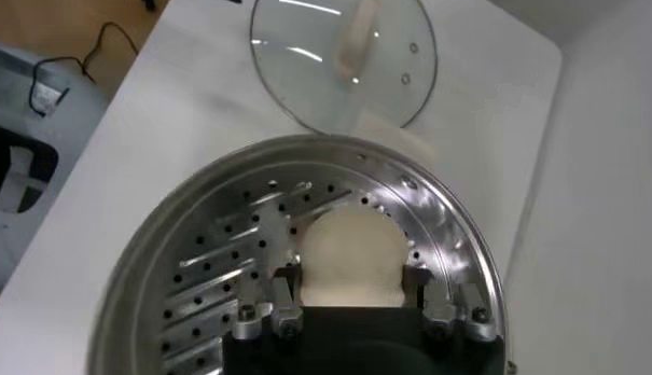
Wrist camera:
Operator: What's the length of the vector from the spot at (428, 247) to the perforated tray @ (218, 275)? No need to be exact. Tell me briefly.
Robot: Straight-line distance, the spot at (428, 247) to the perforated tray @ (218, 275): 19 centimetres.
Operator: Q: distance between the spot at (89, 287) and the spot at (183, 372)? No need to be exact. Tell me briefly.
Robot: The spot at (183, 372) lies at a distance from the spot at (89, 287) of about 20 centimetres.
Operator: How far from the camera would you say the perforated tray @ (218, 275) is? No need to be exact. Tell me briefly.
Robot: Measured from the camera, the perforated tray @ (218, 275) is 30 centimetres away.
